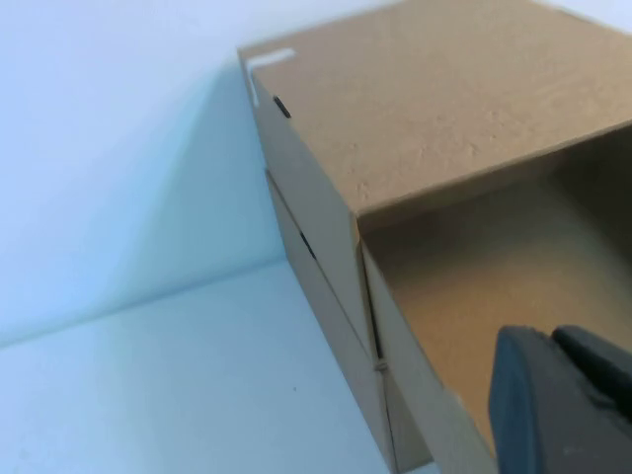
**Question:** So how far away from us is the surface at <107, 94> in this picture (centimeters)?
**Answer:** About 56.4 centimeters from the camera.

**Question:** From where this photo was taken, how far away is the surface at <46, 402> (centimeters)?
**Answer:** I'd estimate 61.9 centimeters.

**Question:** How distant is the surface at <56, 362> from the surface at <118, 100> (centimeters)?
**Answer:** About 29.8 centimeters apart.

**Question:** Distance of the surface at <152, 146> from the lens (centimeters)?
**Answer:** The depth is 60.5 centimeters.

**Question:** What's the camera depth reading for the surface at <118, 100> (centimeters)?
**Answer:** 57.0 centimeters from the camera.

